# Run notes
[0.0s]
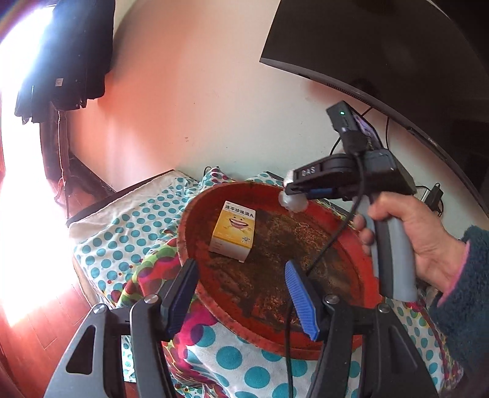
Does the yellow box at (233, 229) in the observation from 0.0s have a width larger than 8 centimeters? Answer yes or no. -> No.
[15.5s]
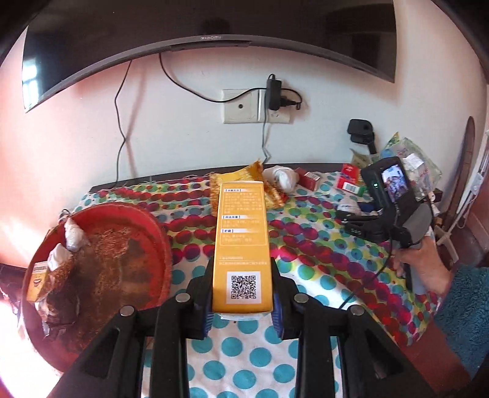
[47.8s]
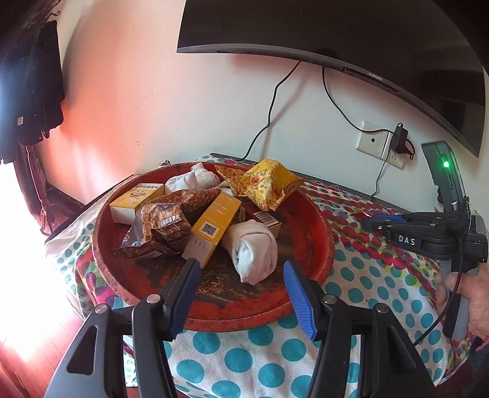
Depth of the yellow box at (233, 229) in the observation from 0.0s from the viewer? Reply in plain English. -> Looks like 24.8 centimeters.
